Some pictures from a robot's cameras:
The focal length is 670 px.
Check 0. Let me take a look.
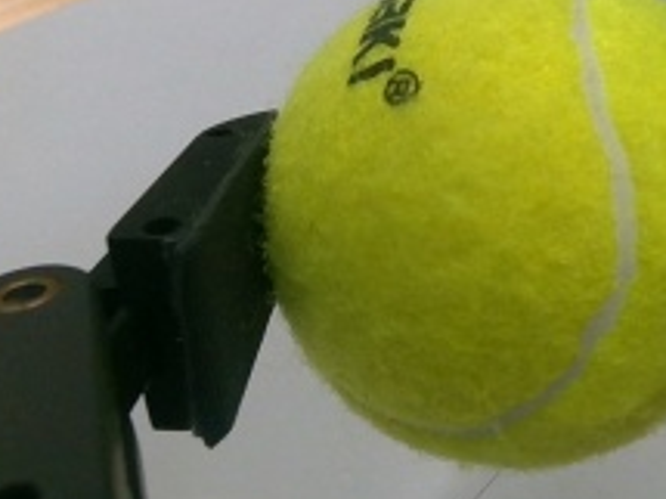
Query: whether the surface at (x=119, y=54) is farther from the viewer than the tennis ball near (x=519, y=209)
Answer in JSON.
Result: {"estimate": true}
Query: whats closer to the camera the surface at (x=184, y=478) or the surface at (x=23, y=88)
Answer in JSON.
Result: {"estimate": "surface at (x=184, y=478)"}
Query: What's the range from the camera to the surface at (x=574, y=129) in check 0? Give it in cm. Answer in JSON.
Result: {"estimate_cm": 6.9}
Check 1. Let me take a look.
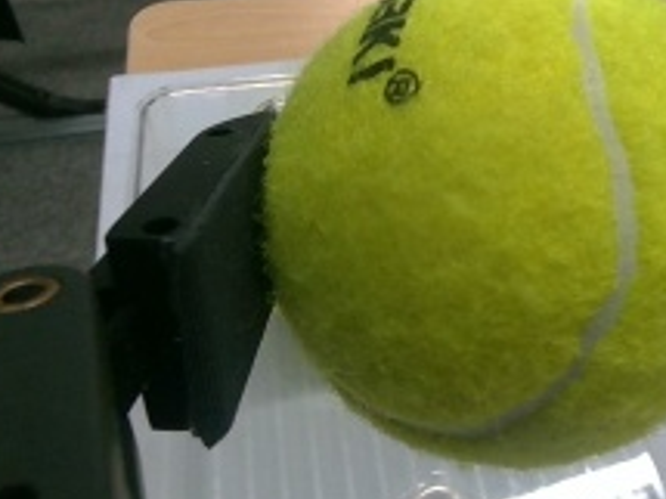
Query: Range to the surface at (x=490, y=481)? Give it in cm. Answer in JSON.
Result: {"estimate_cm": 21.9}
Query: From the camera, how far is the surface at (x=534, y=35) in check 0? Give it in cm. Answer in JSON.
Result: {"estimate_cm": 7.4}
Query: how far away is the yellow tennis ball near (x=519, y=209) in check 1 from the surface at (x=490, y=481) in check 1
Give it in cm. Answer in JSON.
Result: {"estimate_cm": 17.2}
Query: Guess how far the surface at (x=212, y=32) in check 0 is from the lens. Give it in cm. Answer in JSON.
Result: {"estimate_cm": 34.2}
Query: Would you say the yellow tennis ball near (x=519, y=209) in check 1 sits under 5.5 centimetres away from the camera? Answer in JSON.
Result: {"estimate": false}
